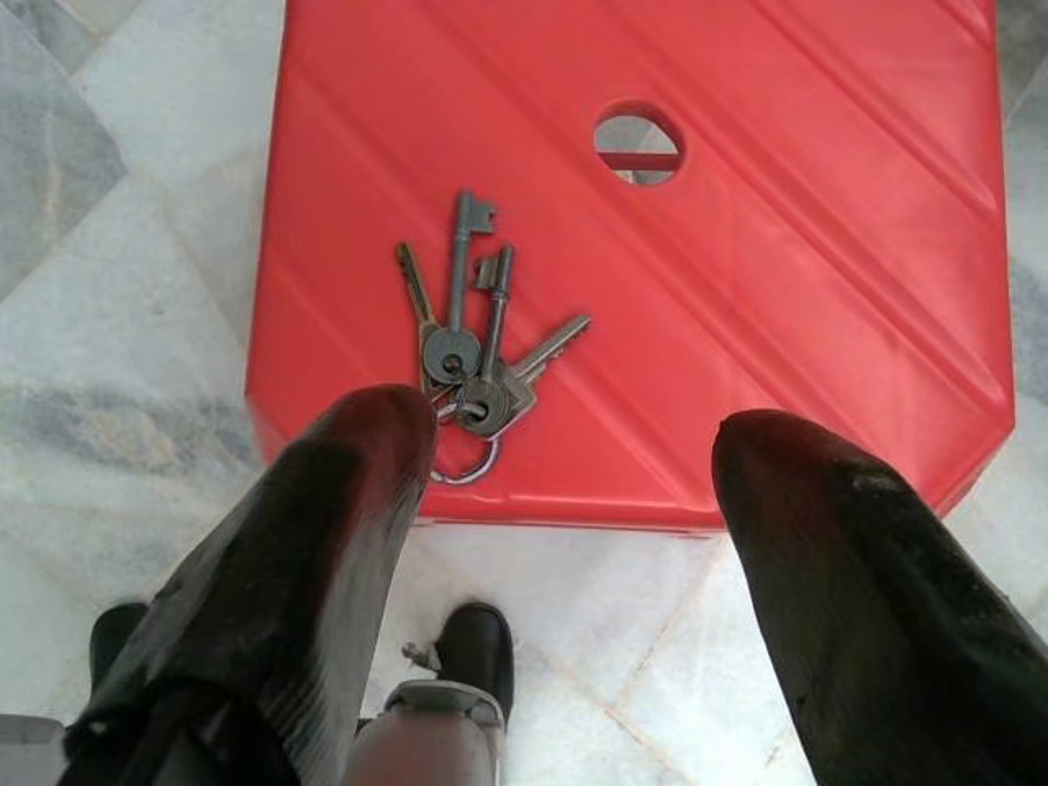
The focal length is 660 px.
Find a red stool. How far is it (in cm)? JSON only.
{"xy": [786, 277], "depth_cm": 22.2}
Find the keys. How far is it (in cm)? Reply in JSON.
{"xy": [470, 351], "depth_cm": 21.2}
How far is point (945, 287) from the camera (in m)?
0.224
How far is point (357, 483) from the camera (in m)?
0.069
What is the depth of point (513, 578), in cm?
61.4
